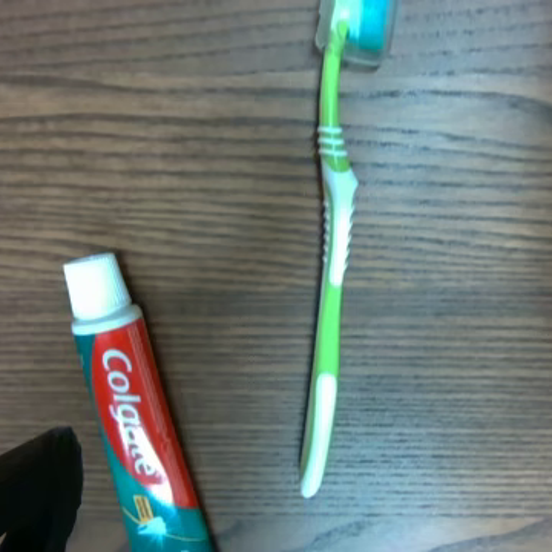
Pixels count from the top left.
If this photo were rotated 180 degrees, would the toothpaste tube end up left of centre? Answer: no
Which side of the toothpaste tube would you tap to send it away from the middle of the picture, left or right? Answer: right
